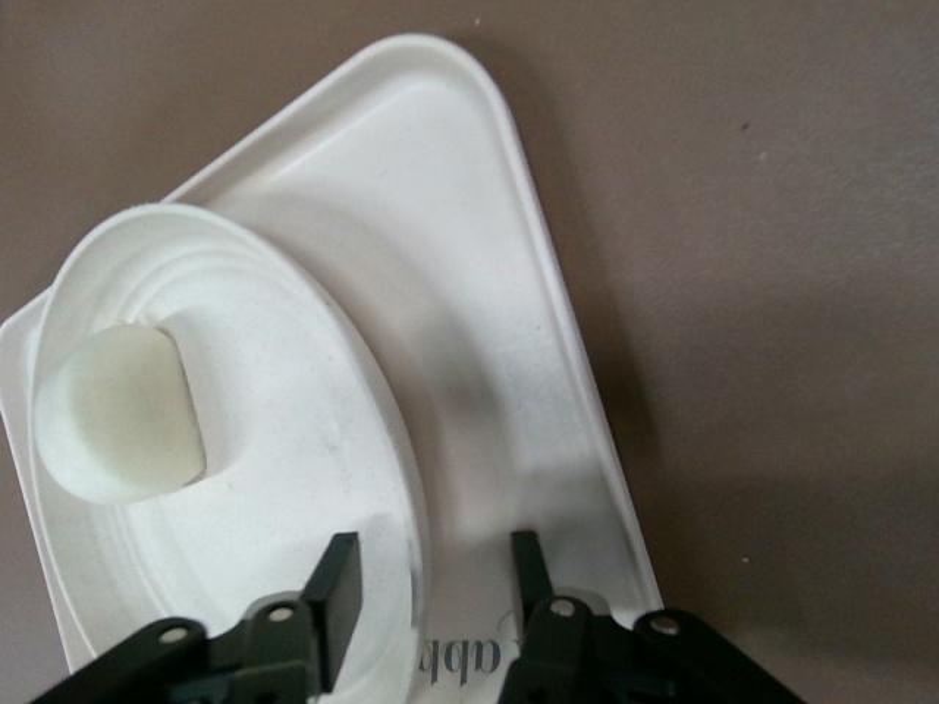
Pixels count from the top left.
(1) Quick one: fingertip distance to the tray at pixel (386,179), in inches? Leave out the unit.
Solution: 4.4
